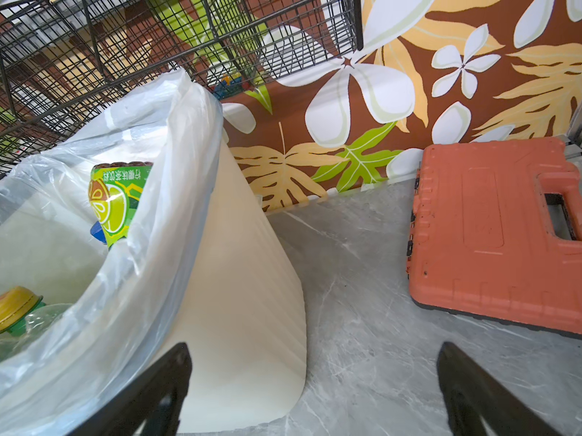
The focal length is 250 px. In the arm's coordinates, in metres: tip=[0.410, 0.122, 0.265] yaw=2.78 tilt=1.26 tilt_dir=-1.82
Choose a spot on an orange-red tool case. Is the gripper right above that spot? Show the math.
Orange-red tool case: pixel (492, 265)
Spot straight below the gripper: (387, 433)
Offset right in the image ≈ 0.152 m
Offset up in the image ≈ 0.132 m
Image right, in the arm's axes = (cos(yaw), sin(yaw)) = (cos(2.78), sin(2.78)) = (-0.935, 0.354)
Image up, in the arm's axes = (-sin(yaw), cos(yaw)) = (-0.354, -0.935)
Move = offset right × image right + offset up × image up = 0.152 × (-0.935, 0.354) + 0.132 × (-0.354, -0.935) = (-0.189, -0.070) m
Goal = tip + move = (0.410, 0.122) + (-0.189, -0.070) = (0.221, 0.052) m
Length of the move = √((-0.189)² + (-0.070)²) = 0.202 m
Lined up (within 0.02 m)? 0.202 ≥ 0.02, so no
